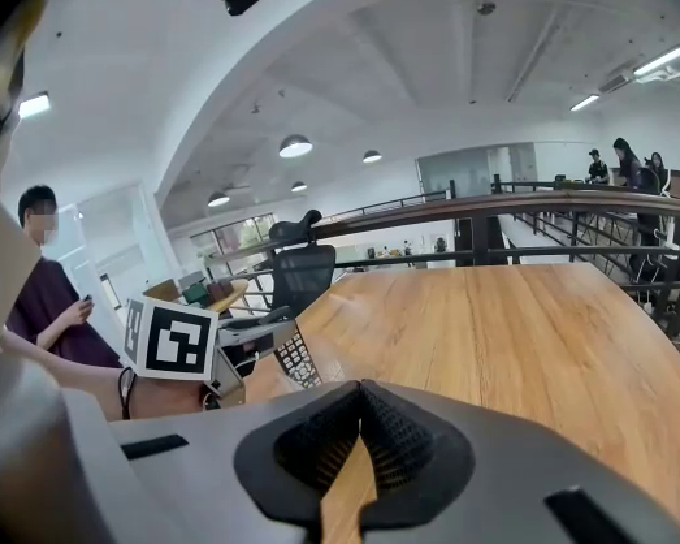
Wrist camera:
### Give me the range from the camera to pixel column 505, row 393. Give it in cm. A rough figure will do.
Around 22cm.

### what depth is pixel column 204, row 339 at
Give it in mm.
Around 148mm.

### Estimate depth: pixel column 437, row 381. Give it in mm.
Estimated at 294mm.

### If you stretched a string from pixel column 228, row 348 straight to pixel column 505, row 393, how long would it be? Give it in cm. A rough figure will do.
Roughly 40cm in a straight line.

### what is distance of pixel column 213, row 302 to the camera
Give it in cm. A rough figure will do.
Around 124cm.

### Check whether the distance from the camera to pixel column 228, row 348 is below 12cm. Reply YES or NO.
NO

